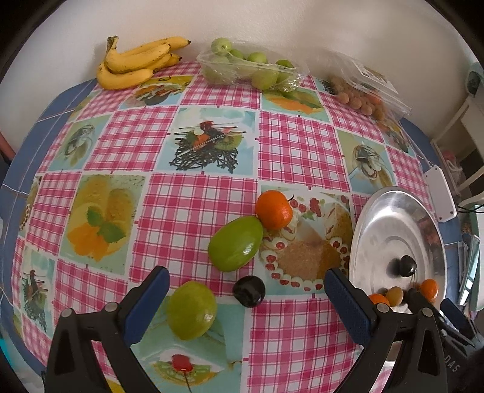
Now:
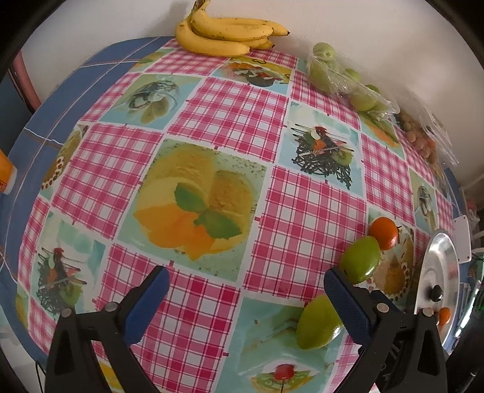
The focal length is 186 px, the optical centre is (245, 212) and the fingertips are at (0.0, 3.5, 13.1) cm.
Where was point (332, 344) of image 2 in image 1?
[230, 339]
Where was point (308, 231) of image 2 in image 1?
[180, 224]
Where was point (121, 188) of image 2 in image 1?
[60, 218]
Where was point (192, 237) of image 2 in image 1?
[96, 245]
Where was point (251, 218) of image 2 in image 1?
[132, 222]
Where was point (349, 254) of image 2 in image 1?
[212, 240]
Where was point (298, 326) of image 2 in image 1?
[170, 315]
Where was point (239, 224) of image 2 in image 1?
[124, 229]
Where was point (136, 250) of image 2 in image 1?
[69, 260]
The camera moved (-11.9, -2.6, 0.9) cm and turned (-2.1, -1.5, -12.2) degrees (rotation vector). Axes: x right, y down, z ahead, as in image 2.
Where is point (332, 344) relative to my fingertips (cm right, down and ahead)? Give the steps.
Match in image 1: (230, 339)
Lens distortion: too large to triangulate
Depth by eye ≈ 13.4 cm
Right of the camera ≈ 8.6 cm
Down from the camera ≈ 13.0 cm
From the fingertips = (right, down, depth) - fingertips = (8.6, 13.0, 13.4) - (0.0, 3.5, 13.1) = (8.6, 9.5, 0.3) cm
Would closing now pinch that exact spot? no
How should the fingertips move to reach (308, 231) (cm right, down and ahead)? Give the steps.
Match in image 1: (180, 224)
Lens distortion: small
Without the rotation = (180, 224) rotated by (2.1, 1.5, 12.2) degrees = (185, 204)
Shift in x = 185 - 308 = -123 px
Pixels from centre = 185 - 245 = -60 px
Depth = (focal length × move right - pixels from centre × move ahead) / shift = (186 × (-11.9) - (-60) × 0.9) / (-123) = (-2213.4 - (-54)) / (-123) = -2159.4 / (-123) = 17.6 cm
Right of the camera ≈ 6.3 cm
Down from the camera ≈ 1.8 cm
From the fingertips = (right, down, depth) - fingertips = (6.3, 1.8, 17.6) - (0.0, 3.5, 13.1) = (6.3, -1.7, 4.5) cm
Would closing now pinch that exact spot? no
